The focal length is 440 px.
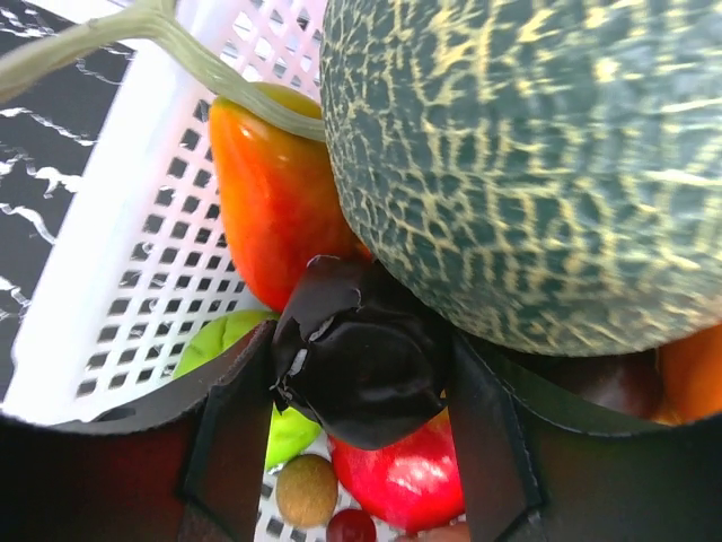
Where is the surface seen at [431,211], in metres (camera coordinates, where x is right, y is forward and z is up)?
(0.012, 0.077, 0.011)

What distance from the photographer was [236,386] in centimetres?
9.6

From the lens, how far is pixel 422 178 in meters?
0.075

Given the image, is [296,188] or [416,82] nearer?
[416,82]

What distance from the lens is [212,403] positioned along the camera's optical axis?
0.273 feet

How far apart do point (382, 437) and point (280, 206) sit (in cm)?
7.8

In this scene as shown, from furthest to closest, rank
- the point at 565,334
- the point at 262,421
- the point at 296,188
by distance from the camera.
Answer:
1. the point at 296,188
2. the point at 262,421
3. the point at 565,334

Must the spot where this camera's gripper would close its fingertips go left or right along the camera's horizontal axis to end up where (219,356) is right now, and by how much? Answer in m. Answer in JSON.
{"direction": "left", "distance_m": 0.035}

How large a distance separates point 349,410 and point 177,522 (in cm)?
5.1

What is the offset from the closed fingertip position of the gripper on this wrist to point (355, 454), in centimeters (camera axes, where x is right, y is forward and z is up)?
(-0.2, 1.8, -4.8)

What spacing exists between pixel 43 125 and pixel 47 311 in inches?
6.25

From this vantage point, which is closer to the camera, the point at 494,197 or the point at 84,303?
the point at 494,197

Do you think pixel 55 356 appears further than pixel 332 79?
Yes

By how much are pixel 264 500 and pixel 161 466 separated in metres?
0.140

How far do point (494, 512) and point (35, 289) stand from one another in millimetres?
267

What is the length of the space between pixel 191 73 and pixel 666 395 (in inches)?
6.64

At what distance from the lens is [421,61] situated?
0.069 meters

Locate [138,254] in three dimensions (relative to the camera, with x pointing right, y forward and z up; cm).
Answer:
(-7.7, 14.8, 0.7)

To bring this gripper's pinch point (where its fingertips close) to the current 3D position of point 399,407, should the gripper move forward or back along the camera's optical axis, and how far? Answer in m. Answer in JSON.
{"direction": "back", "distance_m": 0.035}

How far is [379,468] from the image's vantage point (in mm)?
162

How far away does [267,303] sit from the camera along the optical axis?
0.179 meters

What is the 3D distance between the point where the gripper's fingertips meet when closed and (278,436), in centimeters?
5.6

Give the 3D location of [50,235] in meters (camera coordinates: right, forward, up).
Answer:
(-0.176, 0.243, 0.023)

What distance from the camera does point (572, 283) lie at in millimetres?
74

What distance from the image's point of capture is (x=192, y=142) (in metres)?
0.149

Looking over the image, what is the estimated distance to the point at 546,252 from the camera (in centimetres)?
7.1

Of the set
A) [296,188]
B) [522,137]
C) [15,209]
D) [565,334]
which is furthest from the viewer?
[15,209]
